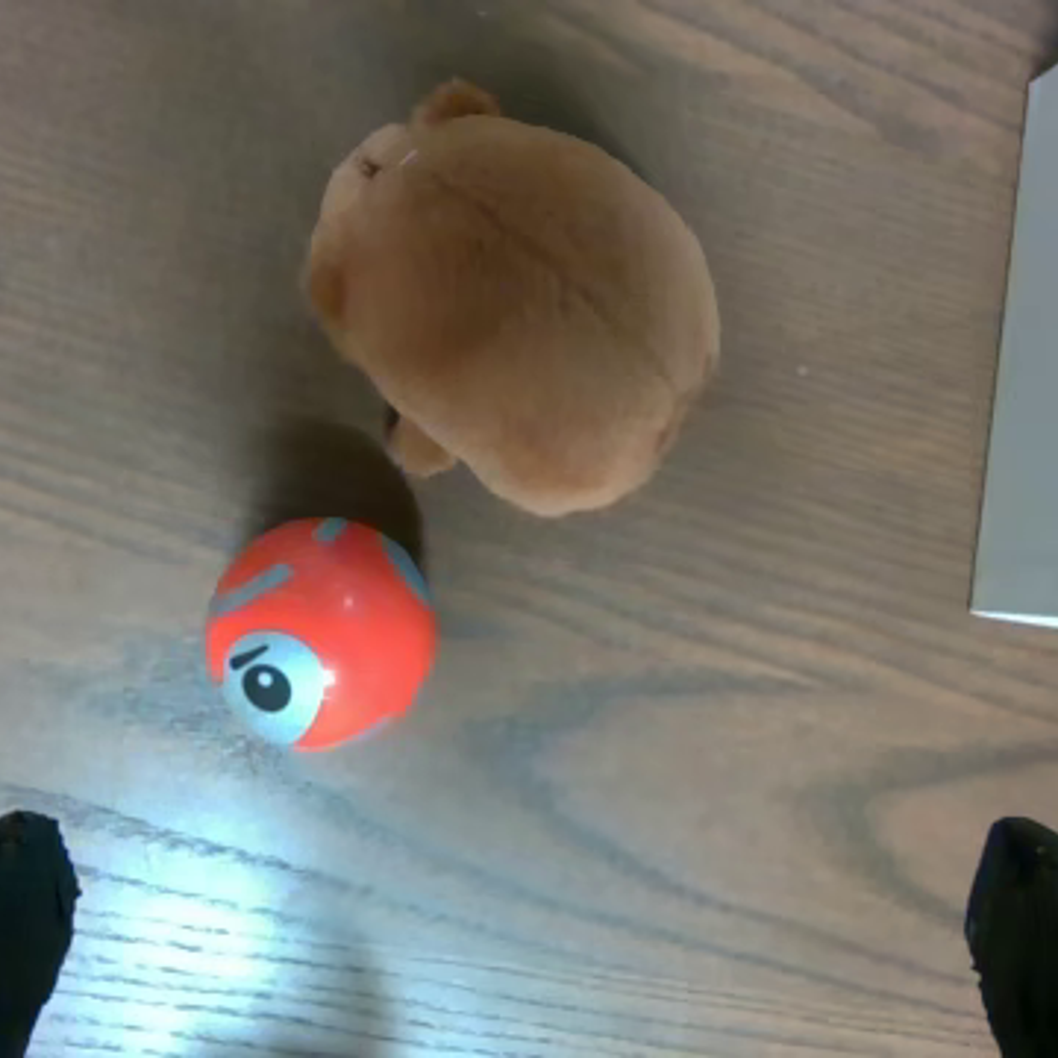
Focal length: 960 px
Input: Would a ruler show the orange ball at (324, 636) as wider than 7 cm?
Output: No
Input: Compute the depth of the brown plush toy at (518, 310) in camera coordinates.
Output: 21.3 cm
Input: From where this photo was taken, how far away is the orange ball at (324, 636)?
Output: 22.1 cm
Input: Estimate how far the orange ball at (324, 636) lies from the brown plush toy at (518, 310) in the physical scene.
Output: 8.6 cm
